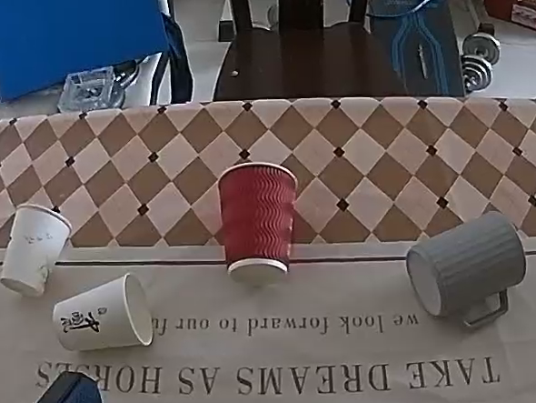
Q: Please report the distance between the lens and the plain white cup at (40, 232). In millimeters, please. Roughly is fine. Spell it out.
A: Five hundred seventy-four millimetres.
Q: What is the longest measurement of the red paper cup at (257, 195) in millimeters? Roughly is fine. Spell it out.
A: One hundred twenty-eight millimetres.
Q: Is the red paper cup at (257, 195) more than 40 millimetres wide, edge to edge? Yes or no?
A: Yes.
